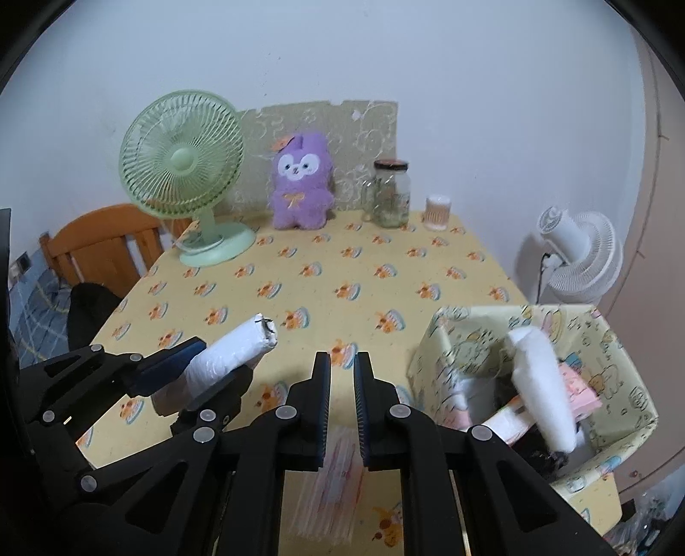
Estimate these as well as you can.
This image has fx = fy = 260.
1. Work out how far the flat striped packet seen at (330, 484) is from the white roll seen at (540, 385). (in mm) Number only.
171
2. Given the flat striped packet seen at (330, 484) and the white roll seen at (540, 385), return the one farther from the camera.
flat striped packet
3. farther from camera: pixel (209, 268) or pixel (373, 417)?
pixel (209, 268)
